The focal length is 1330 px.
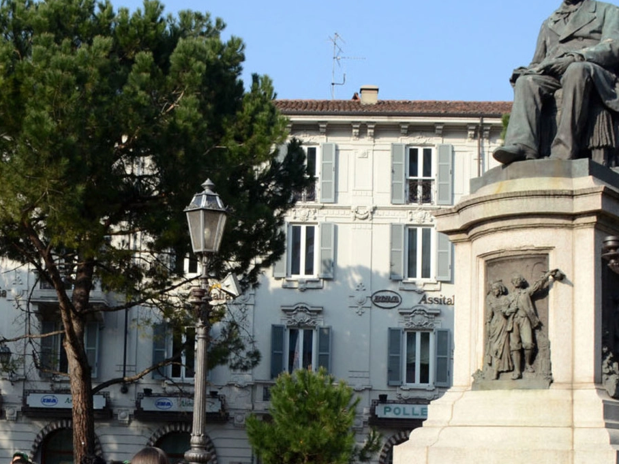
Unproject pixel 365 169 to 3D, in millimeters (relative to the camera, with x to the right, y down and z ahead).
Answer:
(1573, -1778, 37878)

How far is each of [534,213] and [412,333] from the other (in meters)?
27.0

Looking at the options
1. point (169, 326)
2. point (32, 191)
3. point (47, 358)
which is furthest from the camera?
point (47, 358)

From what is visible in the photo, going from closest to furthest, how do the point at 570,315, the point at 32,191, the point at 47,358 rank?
1. the point at 570,315
2. the point at 32,191
3. the point at 47,358

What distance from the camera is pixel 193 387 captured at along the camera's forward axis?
37.3 m

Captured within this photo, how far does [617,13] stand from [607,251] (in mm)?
2744

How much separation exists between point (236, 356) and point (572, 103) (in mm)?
18189

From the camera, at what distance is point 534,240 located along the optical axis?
1043 cm

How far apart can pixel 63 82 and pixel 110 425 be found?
17.4 m

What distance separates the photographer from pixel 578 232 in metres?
10.3

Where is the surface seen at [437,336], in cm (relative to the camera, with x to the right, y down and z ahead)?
(351, 289, 3691)

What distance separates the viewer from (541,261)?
10413 millimetres

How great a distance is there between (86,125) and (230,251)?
3971 millimetres

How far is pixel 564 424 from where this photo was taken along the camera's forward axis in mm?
9897

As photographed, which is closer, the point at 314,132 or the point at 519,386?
the point at 519,386

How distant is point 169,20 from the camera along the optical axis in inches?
995

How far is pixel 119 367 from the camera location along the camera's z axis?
121ft

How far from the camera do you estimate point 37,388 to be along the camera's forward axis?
37.2 m

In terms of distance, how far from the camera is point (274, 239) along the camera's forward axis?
1007 inches

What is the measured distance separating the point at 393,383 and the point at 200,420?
23.5m

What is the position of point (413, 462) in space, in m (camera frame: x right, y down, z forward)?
(0.80, 1.78, 10.35)

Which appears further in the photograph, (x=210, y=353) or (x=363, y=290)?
(x=363, y=290)

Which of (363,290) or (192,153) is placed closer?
(192,153)
